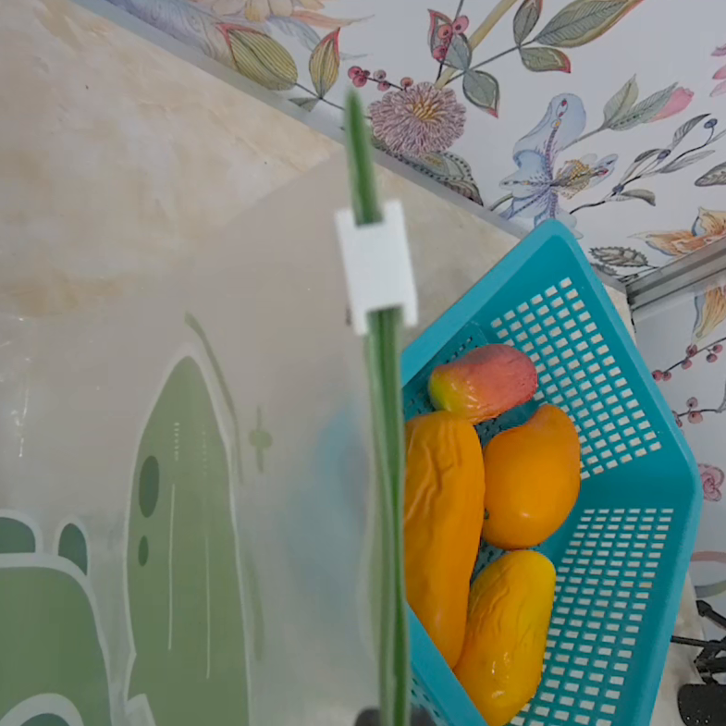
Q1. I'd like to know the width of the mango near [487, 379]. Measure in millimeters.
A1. 50 mm

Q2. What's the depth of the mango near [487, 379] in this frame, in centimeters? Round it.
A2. 47 cm

